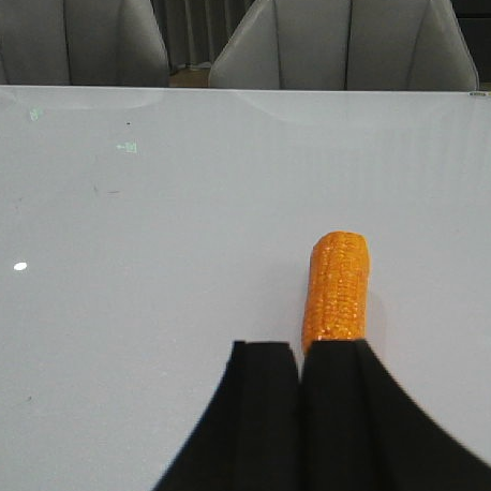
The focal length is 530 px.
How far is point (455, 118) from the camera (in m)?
0.745
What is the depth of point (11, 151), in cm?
65.6
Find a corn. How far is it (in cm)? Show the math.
Position in the image: (338, 287)
Opposite edges: (308, 291), (367, 295)
Size in the image = √((367 - 308)² + (295 - 291)²) = 59 px
True size ≈ 3.9 cm
Depth = focal length × true size / size in the image = 530 × 3.9 / 59 = 35.0 cm
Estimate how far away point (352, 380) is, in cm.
9.9
